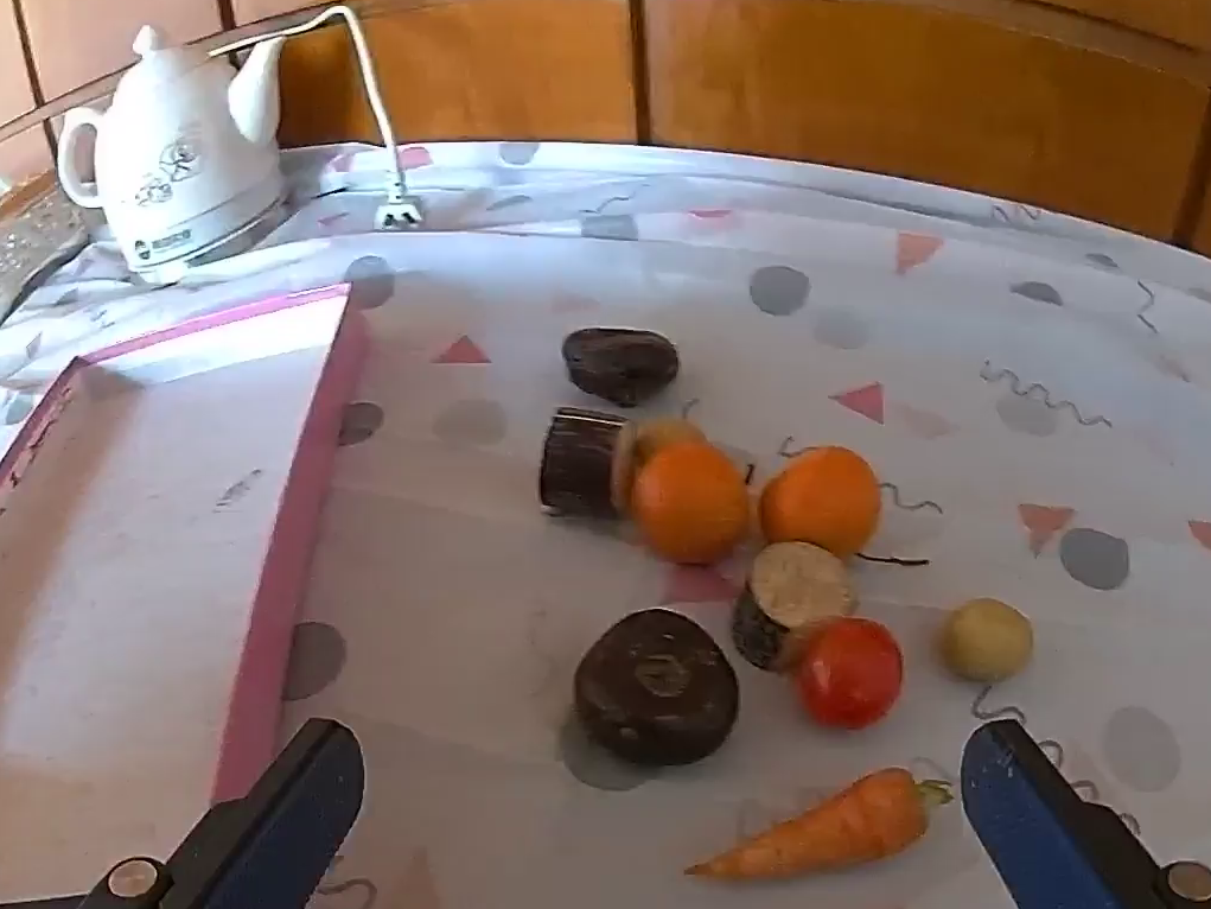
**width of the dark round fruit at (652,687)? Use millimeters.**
43 mm

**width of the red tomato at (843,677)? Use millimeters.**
30 mm

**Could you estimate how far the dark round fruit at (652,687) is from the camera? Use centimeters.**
18.7 cm

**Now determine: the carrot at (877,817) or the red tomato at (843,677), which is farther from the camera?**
The red tomato

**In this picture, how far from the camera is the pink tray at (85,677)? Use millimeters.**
198 mm

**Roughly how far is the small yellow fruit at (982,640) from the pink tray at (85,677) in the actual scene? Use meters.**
0.304 m

